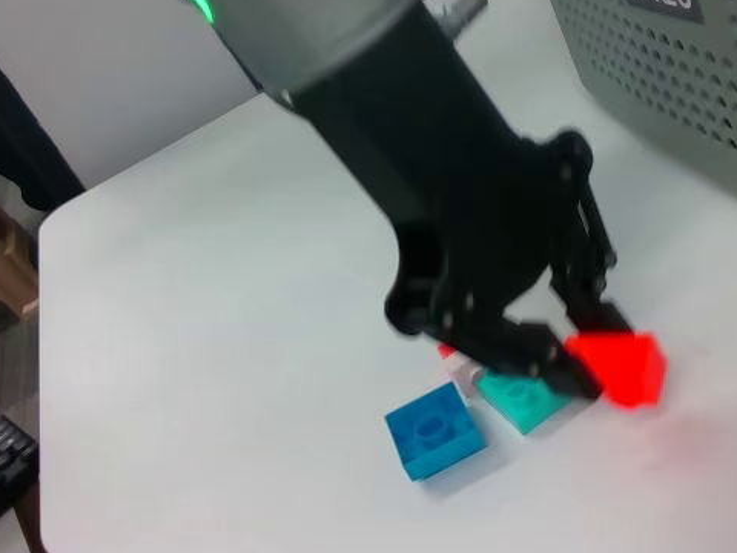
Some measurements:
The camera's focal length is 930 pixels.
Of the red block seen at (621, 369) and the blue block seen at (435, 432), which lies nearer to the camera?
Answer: The red block
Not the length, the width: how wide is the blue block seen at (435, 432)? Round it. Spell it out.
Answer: Three centimetres
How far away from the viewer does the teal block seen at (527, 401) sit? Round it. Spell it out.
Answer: Thirty-five centimetres
